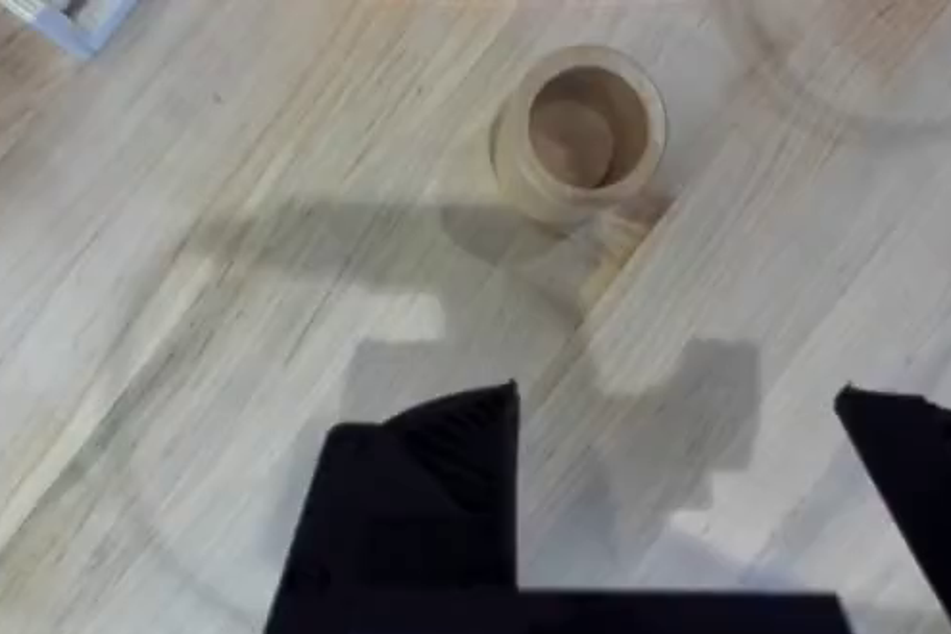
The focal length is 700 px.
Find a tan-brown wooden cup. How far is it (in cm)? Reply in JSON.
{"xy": [577, 145], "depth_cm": 30.1}
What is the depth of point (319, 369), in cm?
30.4
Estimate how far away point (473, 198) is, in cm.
30.5
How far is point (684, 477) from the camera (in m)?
0.328
